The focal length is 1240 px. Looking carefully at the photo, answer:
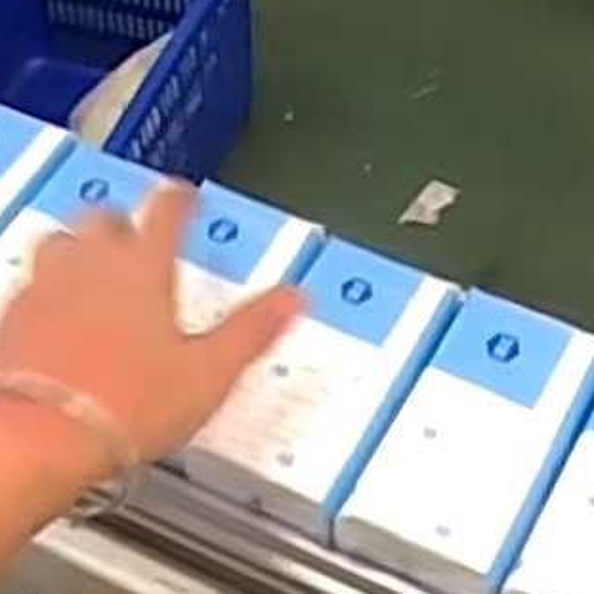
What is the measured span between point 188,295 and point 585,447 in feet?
0.59

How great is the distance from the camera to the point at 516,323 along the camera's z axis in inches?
20.12

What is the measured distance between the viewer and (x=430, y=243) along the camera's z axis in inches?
72.06

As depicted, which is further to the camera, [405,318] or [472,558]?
[405,318]

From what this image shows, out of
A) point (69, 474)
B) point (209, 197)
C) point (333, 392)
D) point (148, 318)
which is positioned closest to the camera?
point (69, 474)

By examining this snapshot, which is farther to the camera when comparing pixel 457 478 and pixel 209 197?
pixel 209 197

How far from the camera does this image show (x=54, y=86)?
204.1 centimetres

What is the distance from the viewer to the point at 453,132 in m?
2.11

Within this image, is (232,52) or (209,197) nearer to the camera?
(209,197)

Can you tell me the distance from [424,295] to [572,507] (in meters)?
0.11

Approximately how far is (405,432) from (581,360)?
0.259 ft

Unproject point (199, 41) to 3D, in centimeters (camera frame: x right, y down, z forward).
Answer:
(-12.8, -33.5, 164.9)

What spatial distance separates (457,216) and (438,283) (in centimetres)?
138.0

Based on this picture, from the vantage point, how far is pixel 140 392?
412 mm

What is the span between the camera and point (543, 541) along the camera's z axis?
0.45 metres

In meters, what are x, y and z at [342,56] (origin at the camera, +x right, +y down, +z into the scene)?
(0.082, -0.430, 2.252)

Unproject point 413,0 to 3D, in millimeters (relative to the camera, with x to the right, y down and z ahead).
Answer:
(215, -546, 2334)

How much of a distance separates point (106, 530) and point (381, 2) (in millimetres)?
1907

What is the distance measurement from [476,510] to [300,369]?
0.09 metres

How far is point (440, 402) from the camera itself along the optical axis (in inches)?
19.21

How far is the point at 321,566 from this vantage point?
0.49m

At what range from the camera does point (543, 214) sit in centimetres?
190.8

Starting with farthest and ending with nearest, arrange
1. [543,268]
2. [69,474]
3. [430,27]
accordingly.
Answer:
[430,27] > [543,268] > [69,474]
